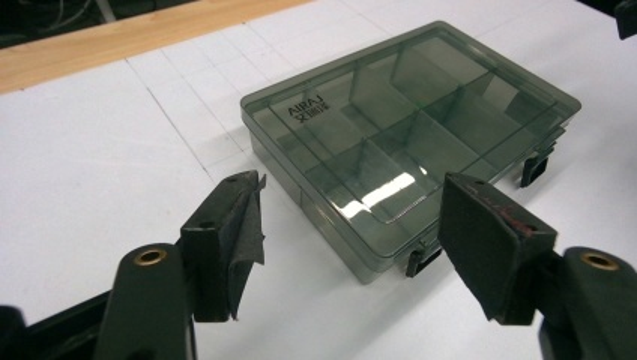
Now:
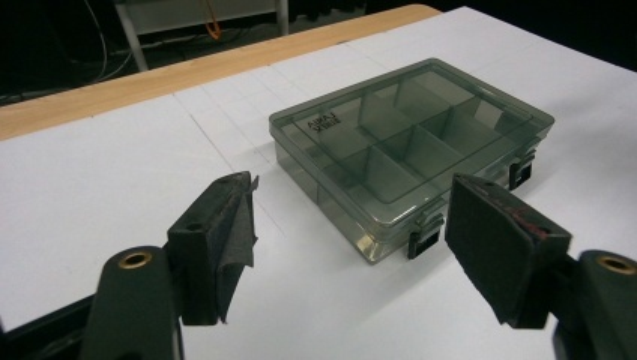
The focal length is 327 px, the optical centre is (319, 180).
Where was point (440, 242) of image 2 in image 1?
[442, 255]
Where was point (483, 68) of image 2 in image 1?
[492, 31]
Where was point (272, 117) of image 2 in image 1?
[244, 101]
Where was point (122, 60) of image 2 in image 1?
[82, 3]
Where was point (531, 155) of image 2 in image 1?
[550, 148]
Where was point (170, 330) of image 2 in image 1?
on the gripper
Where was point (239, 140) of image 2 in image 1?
[208, 122]
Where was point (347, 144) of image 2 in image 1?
[337, 138]
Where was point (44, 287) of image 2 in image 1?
out of view
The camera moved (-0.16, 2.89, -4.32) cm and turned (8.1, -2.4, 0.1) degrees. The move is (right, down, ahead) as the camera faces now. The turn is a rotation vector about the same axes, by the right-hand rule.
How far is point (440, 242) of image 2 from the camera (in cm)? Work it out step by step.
Same point in image 1: (442, 255)
Lens distortion: small
With the camera's turn undone = (442, 255) rotated by (-8.1, 2.4, -0.1) degrees = (464, 307)
Disparity in y = 307 - 242 = 65 px
Pixels from centre = 307 - 180 = 127 px
Depth = (focal length * move down - pixels from centre * move ahead) / disparity = (327 * 2.89 - 127 * (-4.32)) / 65 = (945.03 - (-548.64)) / 65 = 1493.67 / 65 = 23.0 cm
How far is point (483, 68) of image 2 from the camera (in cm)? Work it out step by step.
Same point in image 1: (492, 31)
Lens distortion: small
With the camera's turn undone = (492, 31) rotated by (-8.1, 2.4, -0.1) degrees = (500, 81)
Disparity in x = 500 - 483 = 17 px
Pixels from centre = 500 - 319 = 181 px
Depth = (focal length * move right - pixels from centre * move ahead) / disparity = (327 * (-0.16) - 181 * (-4.32)) / 17 = (-52.32 - (-781.92)) / 17 = 729.6 / 17 = 42.9 cm
